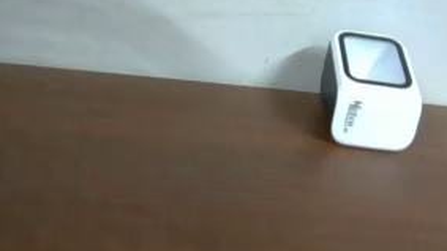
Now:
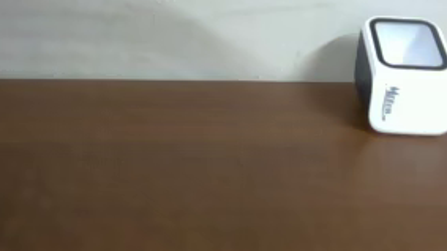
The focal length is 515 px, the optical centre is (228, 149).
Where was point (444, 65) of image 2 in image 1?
[407, 84]
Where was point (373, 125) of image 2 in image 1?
[335, 136]
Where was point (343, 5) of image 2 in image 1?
[314, 16]
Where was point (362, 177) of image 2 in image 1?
[321, 187]
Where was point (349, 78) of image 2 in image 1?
[315, 88]
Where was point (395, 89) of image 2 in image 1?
[359, 103]
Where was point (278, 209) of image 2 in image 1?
[237, 212]
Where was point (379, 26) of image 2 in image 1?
[348, 40]
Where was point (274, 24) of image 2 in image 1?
[245, 29]
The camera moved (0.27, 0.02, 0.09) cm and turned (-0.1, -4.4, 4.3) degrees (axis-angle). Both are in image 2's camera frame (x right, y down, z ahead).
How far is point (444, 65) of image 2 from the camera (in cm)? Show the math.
Same point in image 1: (407, 84)
Lens distortion: small
Corrected for the turn = (407, 84) rotated by (0.1, 4.4, -4.3) degrees = (447, 66)
Parallax in x = 447 - 444 = 3 px, too small to triangulate
Estimated depth ≈ 52.5 cm
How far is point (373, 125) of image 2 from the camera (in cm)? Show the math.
Same point in image 1: (335, 136)
Lens distortion: small
Corrected for the turn = (335, 136) rotated by (0.1, 4.4, -4.3) degrees = (376, 125)
Parallax in x = 376 - 373 = 3 px, too small to triangulate
Estimated depth ≈ 52.4 cm
